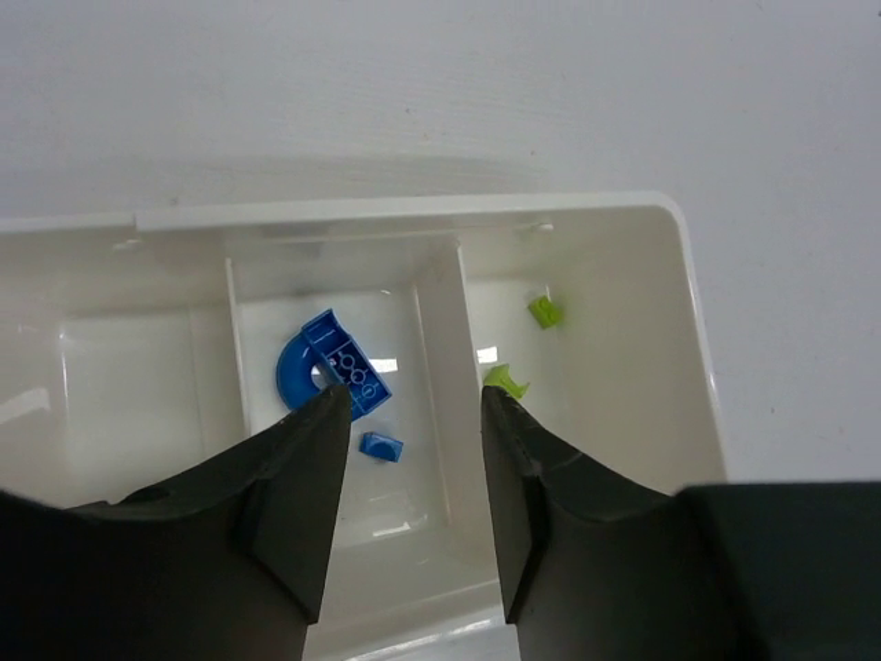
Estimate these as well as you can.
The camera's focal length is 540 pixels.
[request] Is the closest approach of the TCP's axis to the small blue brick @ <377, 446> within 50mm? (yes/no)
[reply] No.
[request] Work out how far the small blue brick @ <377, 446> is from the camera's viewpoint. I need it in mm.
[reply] 252mm.
